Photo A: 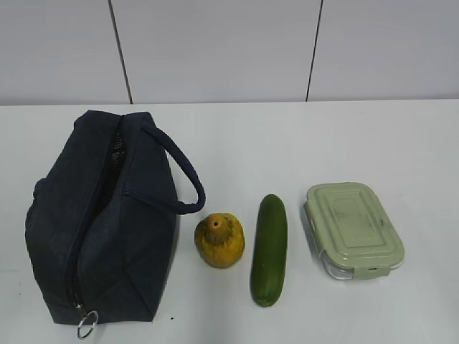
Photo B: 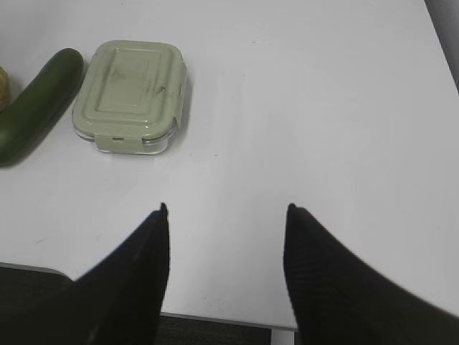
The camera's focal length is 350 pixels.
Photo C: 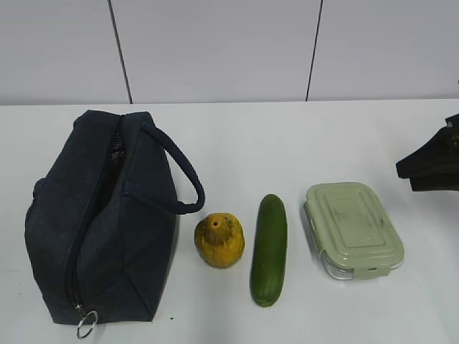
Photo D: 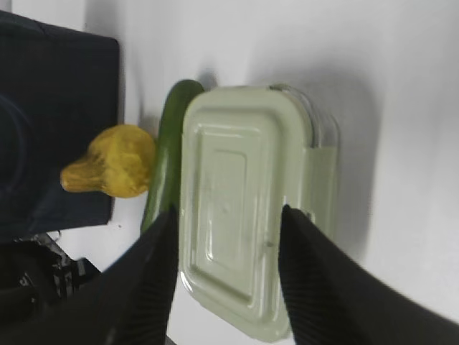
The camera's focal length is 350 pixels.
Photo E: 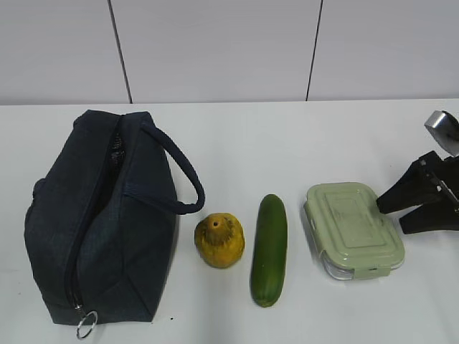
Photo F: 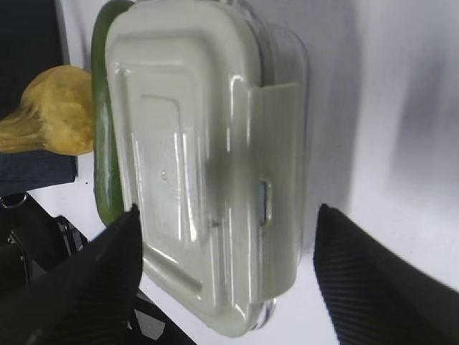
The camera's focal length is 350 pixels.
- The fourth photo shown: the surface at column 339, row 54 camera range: 21.4 cm
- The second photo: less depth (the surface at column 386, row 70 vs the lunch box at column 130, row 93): The lunch box at column 130, row 93
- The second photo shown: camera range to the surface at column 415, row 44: 52.0 cm
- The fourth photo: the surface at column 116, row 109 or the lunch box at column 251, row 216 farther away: The surface at column 116, row 109
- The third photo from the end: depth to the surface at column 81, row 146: 38.9 cm
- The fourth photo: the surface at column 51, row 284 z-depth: 62.9 cm
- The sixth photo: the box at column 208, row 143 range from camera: 12.6 cm
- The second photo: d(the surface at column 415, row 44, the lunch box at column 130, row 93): 41.7 cm
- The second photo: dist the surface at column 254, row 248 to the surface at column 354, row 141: 18.0 cm
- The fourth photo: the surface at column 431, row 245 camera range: 18.1 cm
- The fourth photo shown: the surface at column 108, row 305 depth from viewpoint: 6.8 cm
